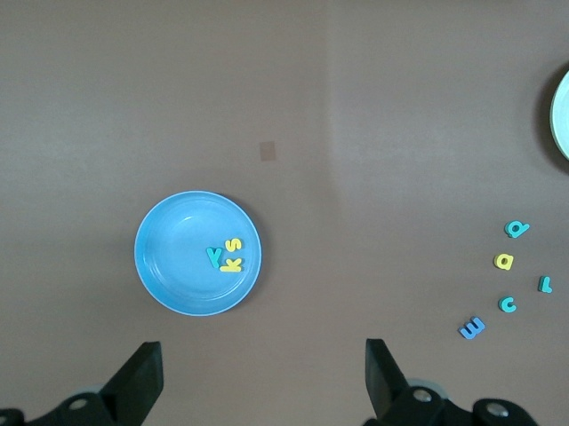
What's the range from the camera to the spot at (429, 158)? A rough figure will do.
54 centimetres
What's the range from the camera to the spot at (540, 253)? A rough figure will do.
55 centimetres
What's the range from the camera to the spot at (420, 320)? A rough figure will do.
56 centimetres
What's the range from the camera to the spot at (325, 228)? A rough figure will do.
55 centimetres
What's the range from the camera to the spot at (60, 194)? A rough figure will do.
56 centimetres
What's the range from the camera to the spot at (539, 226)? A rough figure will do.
55 centimetres
